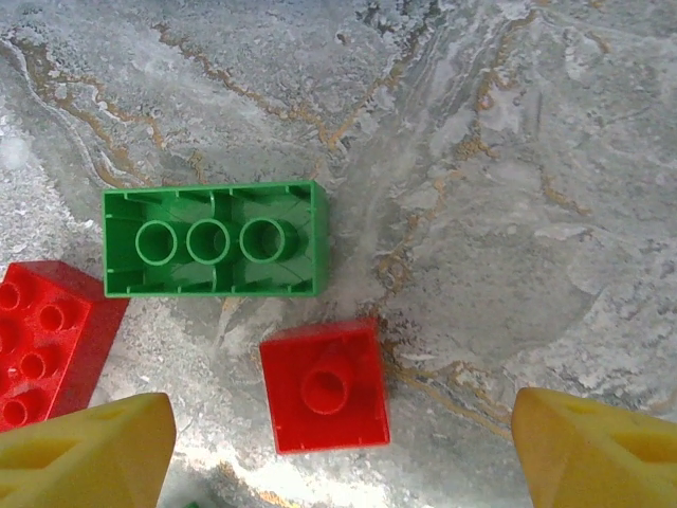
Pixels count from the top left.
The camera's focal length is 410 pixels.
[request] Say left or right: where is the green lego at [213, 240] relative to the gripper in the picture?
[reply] Left.
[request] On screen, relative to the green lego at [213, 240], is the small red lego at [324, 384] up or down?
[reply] Down.
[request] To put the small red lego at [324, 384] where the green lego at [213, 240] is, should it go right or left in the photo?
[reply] Left.
